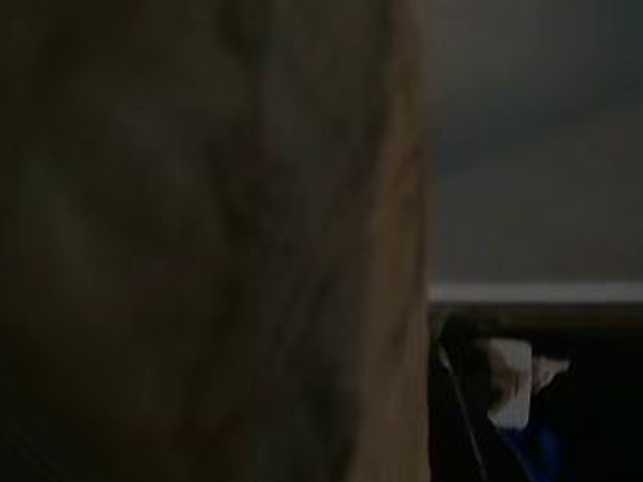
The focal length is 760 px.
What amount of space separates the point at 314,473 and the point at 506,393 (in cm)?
65.2

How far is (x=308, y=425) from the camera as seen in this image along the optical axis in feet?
0.24

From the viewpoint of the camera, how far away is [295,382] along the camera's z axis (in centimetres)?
7.7

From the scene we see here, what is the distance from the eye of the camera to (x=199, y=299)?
0.271ft

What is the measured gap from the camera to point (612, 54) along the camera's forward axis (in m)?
0.36

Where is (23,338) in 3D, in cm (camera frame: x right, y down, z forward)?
(-3.3, 1.1, 8.1)

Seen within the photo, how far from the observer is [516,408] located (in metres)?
0.69

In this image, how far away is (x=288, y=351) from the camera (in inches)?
3.16

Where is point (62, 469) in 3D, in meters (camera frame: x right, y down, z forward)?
(-0.025, 0.022, 0.072)

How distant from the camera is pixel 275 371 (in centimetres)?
7.8

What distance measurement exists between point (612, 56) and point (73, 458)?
1.134ft

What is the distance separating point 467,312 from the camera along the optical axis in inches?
26.74

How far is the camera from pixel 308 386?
0.251ft

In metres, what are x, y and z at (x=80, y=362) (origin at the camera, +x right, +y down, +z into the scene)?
(-0.026, 0.013, 0.079)
